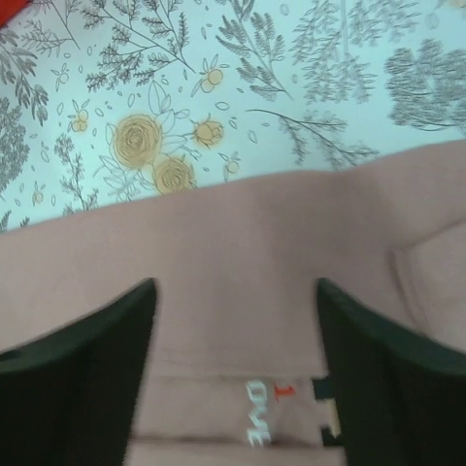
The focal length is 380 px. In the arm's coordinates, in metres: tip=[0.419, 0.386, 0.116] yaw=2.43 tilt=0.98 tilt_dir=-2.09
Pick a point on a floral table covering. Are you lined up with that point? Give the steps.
Floral table covering: at (95, 104)
Spot straight below the gripper: (278, 280)
Error right in the image ≈ -0.137 m
Error up in the image ≈ 0.129 m
Image right, in the arm's axes = (cos(yaw), sin(yaw)) = (cos(2.43), sin(2.43)) = (-0.757, 0.653)
Image up, in the arm's axes = (-sin(yaw), cos(yaw)) = (-0.653, -0.757)
Move = error right × image right + error up × image up = -0.137 × (-0.757, 0.653) + 0.129 × (-0.653, -0.757) = (0.019, -0.187) m
Target = tip + move = (0.419, 0.386) + (0.019, -0.187) = (0.438, 0.199) m
Distance to move = √(0.019² + (-0.187)²) = 0.188 m
Lined up (within 0.02 m)? 0.188 ≥ 0.02, so no
